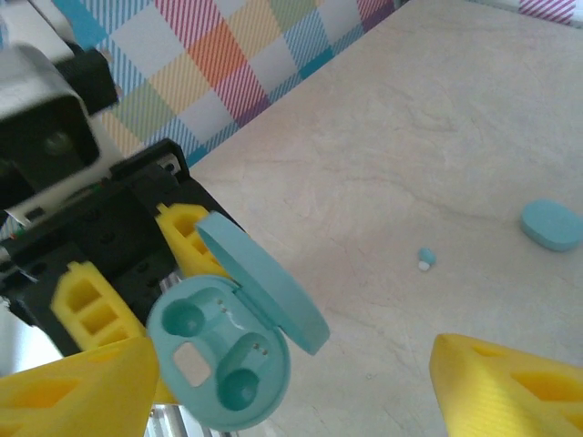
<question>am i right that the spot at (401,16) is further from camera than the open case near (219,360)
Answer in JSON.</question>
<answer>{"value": true}</answer>
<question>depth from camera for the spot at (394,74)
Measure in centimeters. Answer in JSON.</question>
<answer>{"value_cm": 62.1}</answer>
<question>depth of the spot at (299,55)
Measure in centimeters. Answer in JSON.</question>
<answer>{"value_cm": 74.8}</answer>
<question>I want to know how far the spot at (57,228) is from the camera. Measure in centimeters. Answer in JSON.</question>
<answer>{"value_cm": 14.4}</answer>
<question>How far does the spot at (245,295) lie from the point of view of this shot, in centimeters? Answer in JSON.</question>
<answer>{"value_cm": 13.4}</answer>
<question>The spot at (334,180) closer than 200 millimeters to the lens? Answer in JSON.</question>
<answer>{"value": false}</answer>
